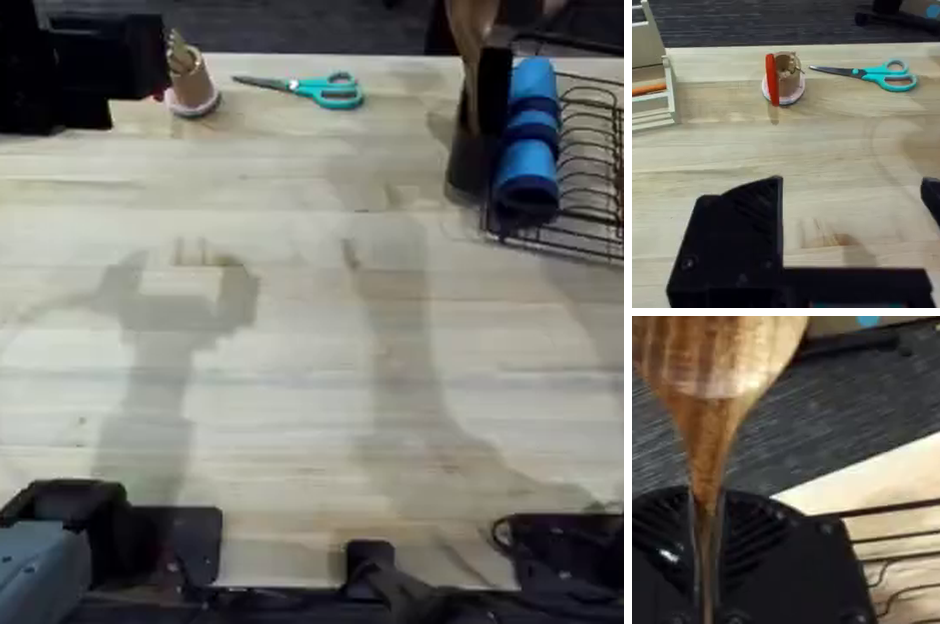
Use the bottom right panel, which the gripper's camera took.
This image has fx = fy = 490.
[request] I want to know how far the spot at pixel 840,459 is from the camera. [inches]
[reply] approx. 63.8 in
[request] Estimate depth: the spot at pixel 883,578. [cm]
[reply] approx. 50.0 cm
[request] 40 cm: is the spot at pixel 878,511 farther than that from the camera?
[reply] yes
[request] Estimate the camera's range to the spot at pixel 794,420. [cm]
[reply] approx. 173.5 cm
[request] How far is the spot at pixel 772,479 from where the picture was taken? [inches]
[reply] approx. 64.0 in
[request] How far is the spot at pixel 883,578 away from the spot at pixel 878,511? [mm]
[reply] approx. 72 mm
